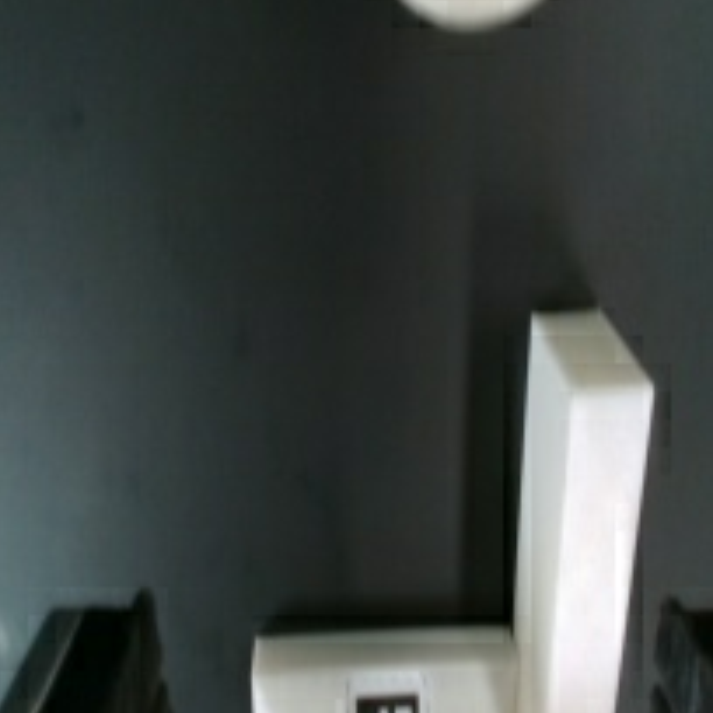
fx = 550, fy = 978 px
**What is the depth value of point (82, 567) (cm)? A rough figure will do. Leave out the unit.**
17

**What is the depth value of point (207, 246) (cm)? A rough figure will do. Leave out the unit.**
15

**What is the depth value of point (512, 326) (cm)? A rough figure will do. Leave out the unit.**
16

